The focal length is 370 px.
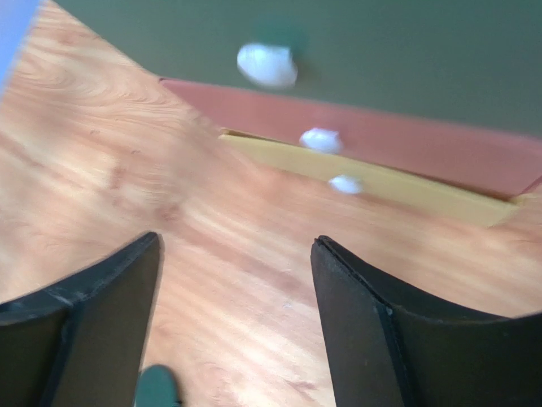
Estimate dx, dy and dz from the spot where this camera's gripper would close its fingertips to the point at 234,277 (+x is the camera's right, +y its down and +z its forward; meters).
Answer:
(-0.017, 0.047, 0.164)

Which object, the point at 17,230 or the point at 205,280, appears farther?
the point at 17,230

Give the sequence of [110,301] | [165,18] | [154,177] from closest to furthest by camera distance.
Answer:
[110,301]
[165,18]
[154,177]

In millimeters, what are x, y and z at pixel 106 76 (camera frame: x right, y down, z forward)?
(-208, -161, 441)

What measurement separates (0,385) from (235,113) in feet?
0.596

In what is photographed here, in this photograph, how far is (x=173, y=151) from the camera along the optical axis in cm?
37.1

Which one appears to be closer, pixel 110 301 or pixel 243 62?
pixel 110 301

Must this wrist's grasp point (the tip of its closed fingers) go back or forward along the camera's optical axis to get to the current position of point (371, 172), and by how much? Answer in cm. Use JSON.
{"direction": "forward", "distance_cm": 8.0}

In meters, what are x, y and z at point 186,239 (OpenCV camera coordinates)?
(-0.081, 0.035, 0.341)

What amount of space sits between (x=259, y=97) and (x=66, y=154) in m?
0.367

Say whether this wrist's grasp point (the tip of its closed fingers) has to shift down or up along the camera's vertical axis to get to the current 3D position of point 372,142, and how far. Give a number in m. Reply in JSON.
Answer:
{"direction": "up", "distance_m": 0.047}

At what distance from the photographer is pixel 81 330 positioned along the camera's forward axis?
7.4 cm

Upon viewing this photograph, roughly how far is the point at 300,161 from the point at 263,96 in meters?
0.102

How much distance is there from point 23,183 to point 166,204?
9.98 inches

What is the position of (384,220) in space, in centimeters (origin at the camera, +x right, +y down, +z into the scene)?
(8.3, 1.2, 27.8)

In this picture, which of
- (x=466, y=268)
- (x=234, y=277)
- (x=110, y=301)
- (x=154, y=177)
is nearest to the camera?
(x=110, y=301)

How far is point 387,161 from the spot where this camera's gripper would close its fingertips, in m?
0.106

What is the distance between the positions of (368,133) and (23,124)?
522mm

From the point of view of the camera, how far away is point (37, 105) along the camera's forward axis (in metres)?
0.490

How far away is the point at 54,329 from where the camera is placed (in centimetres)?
6.3

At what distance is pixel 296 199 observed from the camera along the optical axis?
1.009 ft

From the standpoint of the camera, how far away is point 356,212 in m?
0.287

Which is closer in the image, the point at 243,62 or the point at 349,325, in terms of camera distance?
the point at 349,325

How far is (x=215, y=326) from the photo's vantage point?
12.16 inches

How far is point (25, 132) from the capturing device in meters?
0.487

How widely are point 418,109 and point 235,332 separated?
0.233 m

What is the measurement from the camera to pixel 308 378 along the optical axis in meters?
0.272
